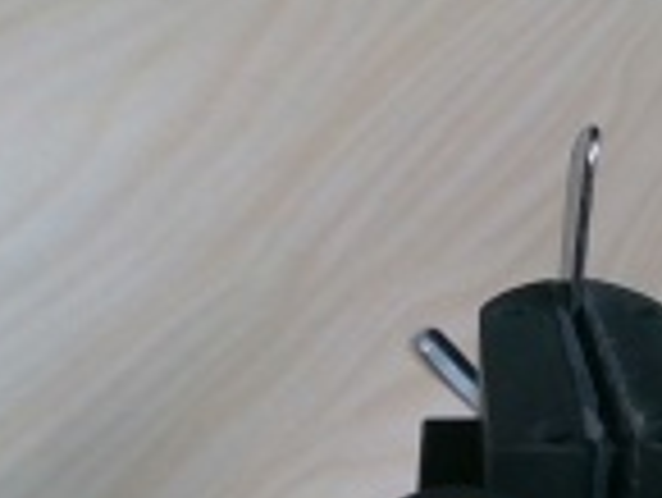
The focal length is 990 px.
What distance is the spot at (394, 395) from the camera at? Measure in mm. about 270 mm
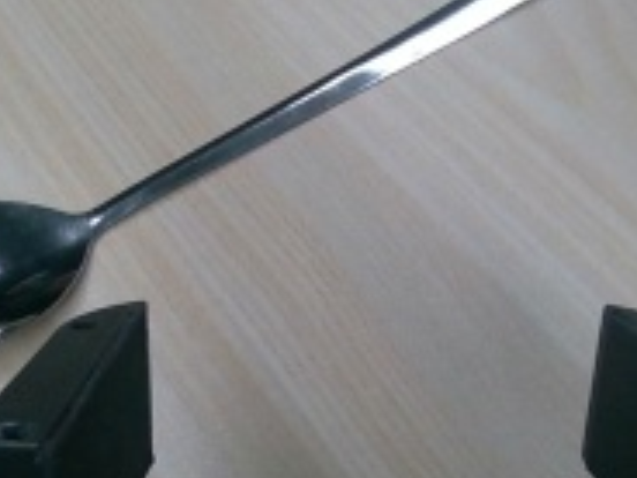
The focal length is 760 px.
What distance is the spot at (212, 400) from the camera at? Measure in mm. about 154 mm
